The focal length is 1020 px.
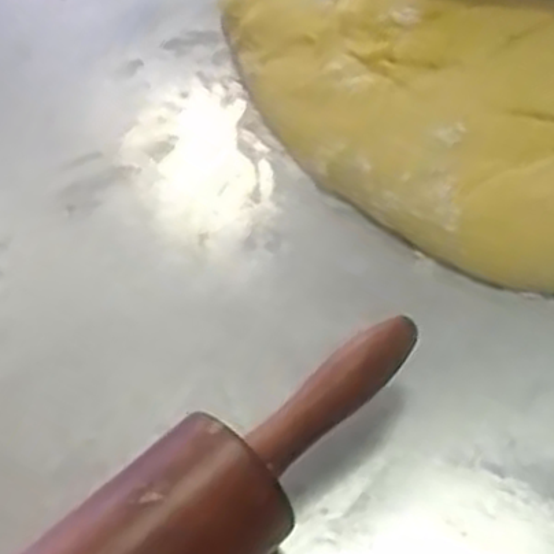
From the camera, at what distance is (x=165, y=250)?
526 millimetres

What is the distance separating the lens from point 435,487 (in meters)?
0.418

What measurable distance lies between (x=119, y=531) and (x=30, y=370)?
14.4cm

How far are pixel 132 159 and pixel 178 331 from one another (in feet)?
0.391

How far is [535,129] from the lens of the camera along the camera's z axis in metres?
0.525

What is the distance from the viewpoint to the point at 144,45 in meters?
0.629

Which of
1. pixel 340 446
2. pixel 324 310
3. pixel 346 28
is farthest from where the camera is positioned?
pixel 346 28

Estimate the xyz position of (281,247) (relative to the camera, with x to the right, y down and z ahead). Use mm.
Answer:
(2, -15, 526)

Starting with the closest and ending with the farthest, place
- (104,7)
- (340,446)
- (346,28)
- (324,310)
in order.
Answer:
(340,446) < (324,310) < (346,28) < (104,7)

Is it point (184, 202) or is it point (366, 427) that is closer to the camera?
point (366, 427)

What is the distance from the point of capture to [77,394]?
46.9 centimetres

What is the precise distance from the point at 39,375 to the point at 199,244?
10.8cm

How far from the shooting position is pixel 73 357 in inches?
19.07

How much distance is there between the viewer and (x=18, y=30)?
2.168 feet

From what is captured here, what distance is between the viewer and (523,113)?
53.0 cm

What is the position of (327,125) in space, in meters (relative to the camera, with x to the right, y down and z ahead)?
(0.027, -0.082, 0.556)

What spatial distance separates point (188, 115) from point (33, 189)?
0.329 feet

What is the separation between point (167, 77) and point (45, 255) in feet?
0.498

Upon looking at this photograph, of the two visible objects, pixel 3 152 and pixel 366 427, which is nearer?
pixel 366 427

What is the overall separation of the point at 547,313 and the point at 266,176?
6.65 inches

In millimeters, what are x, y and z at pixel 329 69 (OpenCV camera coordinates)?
(29, -114, 569)

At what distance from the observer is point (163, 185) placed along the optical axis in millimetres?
554

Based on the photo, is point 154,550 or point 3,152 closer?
point 154,550
